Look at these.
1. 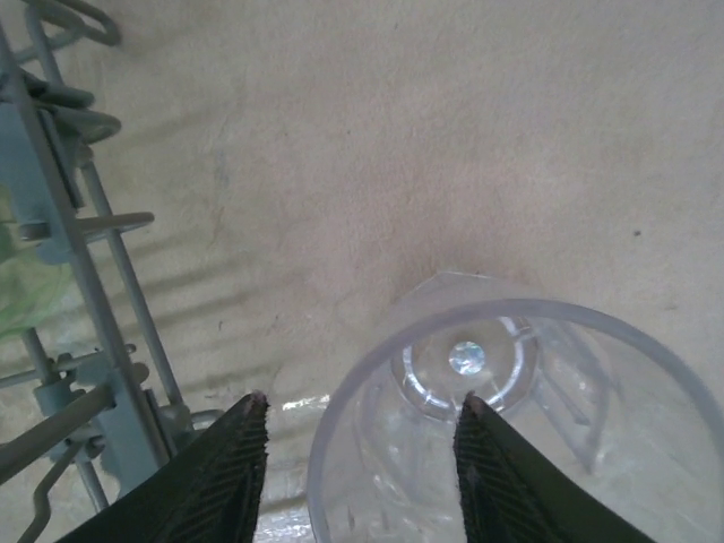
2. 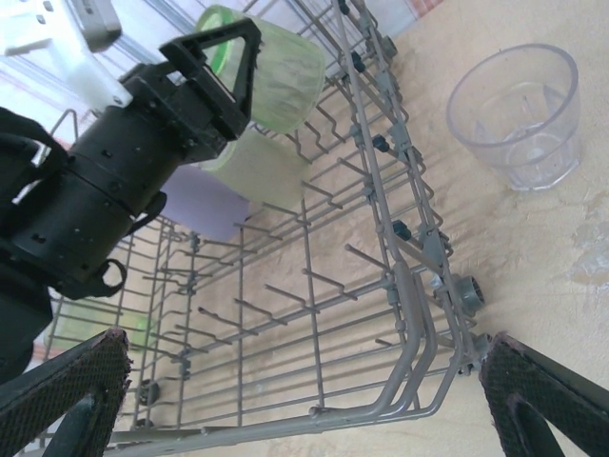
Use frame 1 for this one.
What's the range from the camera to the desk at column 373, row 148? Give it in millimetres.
167 mm
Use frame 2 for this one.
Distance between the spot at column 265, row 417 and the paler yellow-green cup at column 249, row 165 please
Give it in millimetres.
270 mm
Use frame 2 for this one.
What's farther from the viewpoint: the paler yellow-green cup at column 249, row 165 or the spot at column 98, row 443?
the paler yellow-green cup at column 249, row 165
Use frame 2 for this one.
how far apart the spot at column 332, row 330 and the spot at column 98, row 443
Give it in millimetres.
316 mm
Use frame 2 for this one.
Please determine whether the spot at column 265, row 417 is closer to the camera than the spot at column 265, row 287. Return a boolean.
true
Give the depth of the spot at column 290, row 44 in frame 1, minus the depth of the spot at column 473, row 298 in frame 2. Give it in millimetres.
-123 mm
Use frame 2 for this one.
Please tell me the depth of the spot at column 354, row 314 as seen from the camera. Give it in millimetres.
379 mm
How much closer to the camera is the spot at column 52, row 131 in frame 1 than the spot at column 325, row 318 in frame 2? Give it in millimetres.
300 mm
